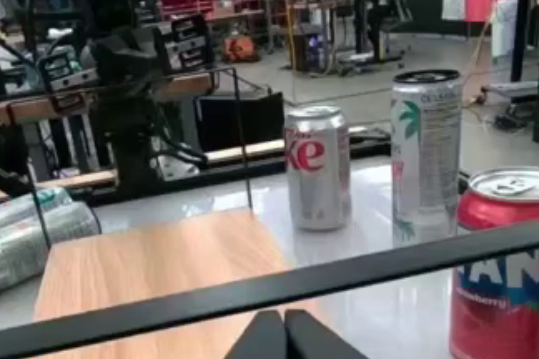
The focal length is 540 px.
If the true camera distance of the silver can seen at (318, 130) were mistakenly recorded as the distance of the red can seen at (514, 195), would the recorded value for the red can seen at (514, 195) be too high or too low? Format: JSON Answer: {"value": "too high"}
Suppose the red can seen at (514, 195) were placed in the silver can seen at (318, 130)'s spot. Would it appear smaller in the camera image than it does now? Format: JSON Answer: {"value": "yes"}
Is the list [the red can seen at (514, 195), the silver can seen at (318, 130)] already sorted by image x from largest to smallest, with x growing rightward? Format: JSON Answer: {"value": "yes"}
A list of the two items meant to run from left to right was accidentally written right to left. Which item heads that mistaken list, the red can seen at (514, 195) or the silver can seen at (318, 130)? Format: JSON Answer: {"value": "the red can"}
